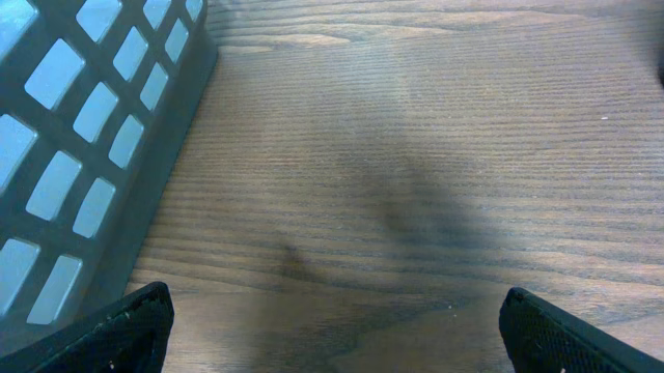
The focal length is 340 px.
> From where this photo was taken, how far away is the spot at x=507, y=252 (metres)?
0.164 m.
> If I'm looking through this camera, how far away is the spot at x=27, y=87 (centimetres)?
12.0 cm.
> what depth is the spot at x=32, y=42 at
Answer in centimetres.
11.6 cm.
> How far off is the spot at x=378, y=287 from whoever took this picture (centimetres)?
16.6 cm.
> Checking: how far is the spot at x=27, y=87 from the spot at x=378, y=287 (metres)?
0.164 m.
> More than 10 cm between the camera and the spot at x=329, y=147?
Yes.
